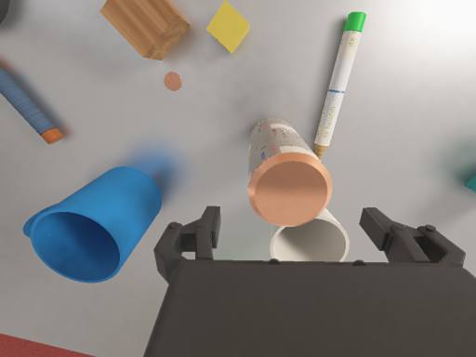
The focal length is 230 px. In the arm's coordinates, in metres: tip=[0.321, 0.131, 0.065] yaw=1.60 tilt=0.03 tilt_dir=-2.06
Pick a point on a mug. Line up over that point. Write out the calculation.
Mug: at (85, 239)
Spot straight below the gripper: (289, 212)
Gap right in the picture ~ -0.212 m
Gap up in the picture ~ -0.091 m
Picture right, in the arm's axes = (cos(yaw), sin(yaw)) = (cos(1.60), sin(1.60)) = (-0.029, 1.000)
Picture up, in the arm's axes = (-sin(yaw), cos(yaw)) = (-1.000, -0.029)
Move = gap right * picture right + gap up * picture up = -0.212 * (-0.029, 1.000) + (-0.091) * (-1.000, -0.029) = (0.097, -0.209) m
New position = tip + move = (0.321, 0.131) + (0.097, -0.209) = (0.418, -0.078) m
Length of the move = sqrt(0.097**2 + (-0.209)**2) = 0.230 m
Lined up to begin with (within 0.02 m)? 0.230 >= 0.02, so no
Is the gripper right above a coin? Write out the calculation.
Coin: at (173, 81)
Spot straight below the gripper: (289, 212)
Gap right in the picture ~ -0.109 m
Gap up in the picture ~ 0.075 m
Picture right, in the arm's axes = (cos(yaw), sin(yaw)) = (cos(1.60), sin(1.60)) = (-0.029, 1.000)
Picture up, in the arm's axes = (-sin(yaw), cos(yaw)) = (-1.000, -0.029)
Move = gap right * picture right + gap up * picture up = -0.109 * (-0.029, 1.000) + 0.075 * (-1.000, -0.029) = (-0.072, -0.111) m
New position = tip + move = (0.321, 0.131) + (-0.072, -0.111) = (0.249, 0.020) m
Length of the move = sqrt((-0.072)**2 + (-0.111)**2) = 0.132 m
Lined up (within 0.02 m)? 0.132 >= 0.02, so no
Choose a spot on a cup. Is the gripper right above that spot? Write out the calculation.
Cup: at (310, 241)
Spot straight below the gripper: (289, 212)
Gap right in the picture ~ 0.044 m
Gap up in the picture ~ -0.090 m
Picture right, in the arm's axes = (cos(yaw), sin(yaw)) = (cos(1.60), sin(1.60)) = (-0.029, 1.000)
Picture up, in the arm's axes = (-sin(yaw), cos(yaw)) = (-1.000, -0.029)
Move = gap right * picture right + gap up * picture up = 0.044 * (-0.029, 1.000) + (-0.090) * (-1.000, -0.029) = (0.089, 0.047) m
New position = tip + move = (0.321, 0.131) + (0.089, 0.047) = (0.410, 0.178) m
Length of the move = sqrt(0.089**2 + 0.047**2) = 0.101 m
Lined up (within 0.02 m)? 0.101 >= 0.02, so no
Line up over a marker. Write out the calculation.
Marker: at (339, 80)
Spot straight below the gripper: (289, 212)
Gap right in the picture ~ 0.058 m
Gap up in the picture ~ 0.076 m
Picture right, in the arm's axes = (cos(yaw), sin(yaw)) = (cos(1.60), sin(1.60)) = (-0.029, 1.000)
Picture up, in the arm's axes = (-sin(yaw), cos(yaw)) = (-1.000, -0.029)
Move = gap right * picture right + gap up * picture up = 0.058 * (-0.029, 1.000) + 0.076 * (-1.000, -0.029) = (-0.078, 0.056) m
New position = tip + move = (0.321, 0.131) + (-0.078, 0.056) = (0.243, 0.187) m
Length of the move = sqrt((-0.078)**2 + 0.056**2) = 0.096 m
Lined up to begin with (within 0.02 m)? 0.096 >= 0.02, so no
